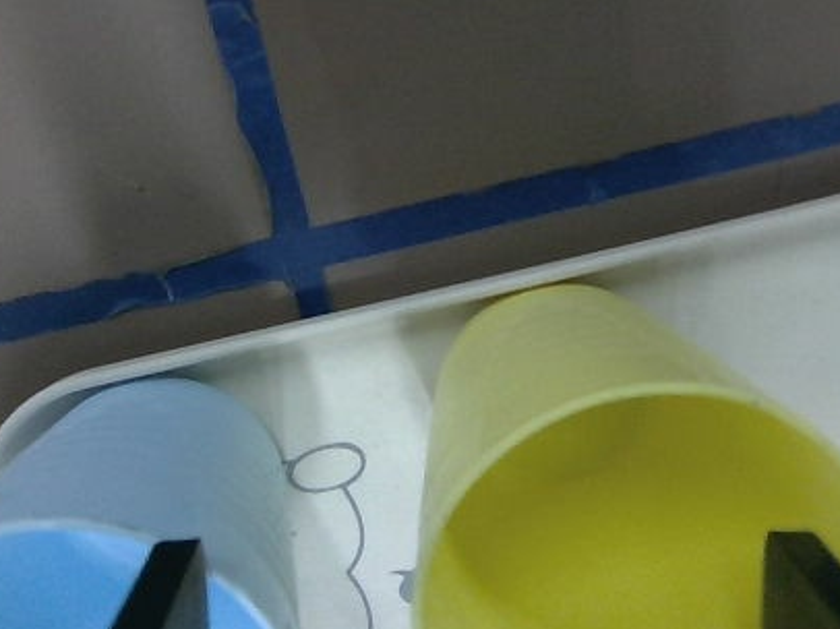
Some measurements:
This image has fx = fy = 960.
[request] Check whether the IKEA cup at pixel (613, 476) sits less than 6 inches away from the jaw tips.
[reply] yes
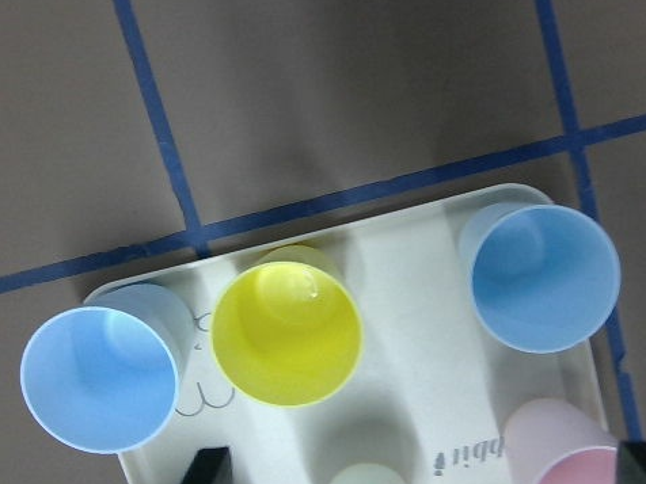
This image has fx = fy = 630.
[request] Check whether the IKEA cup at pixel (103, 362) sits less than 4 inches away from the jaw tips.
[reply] no
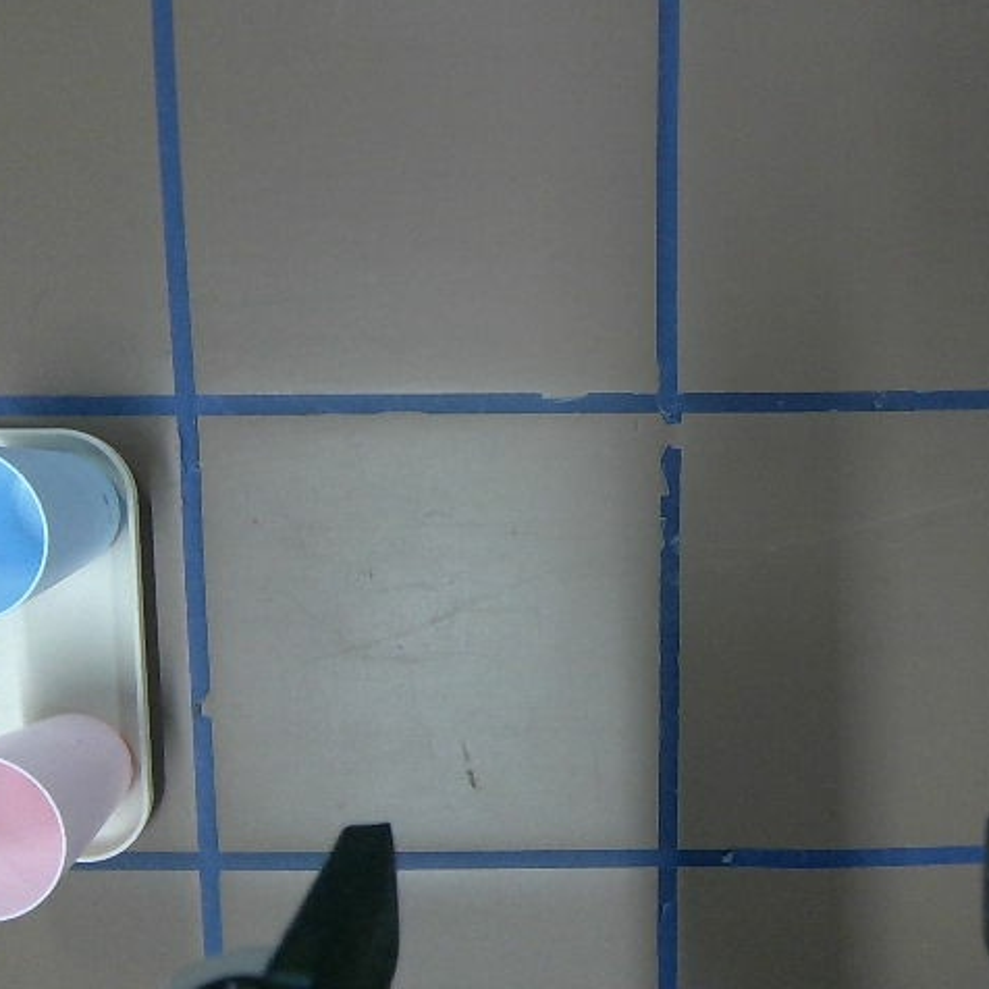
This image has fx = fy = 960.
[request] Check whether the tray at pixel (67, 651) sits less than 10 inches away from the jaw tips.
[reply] no
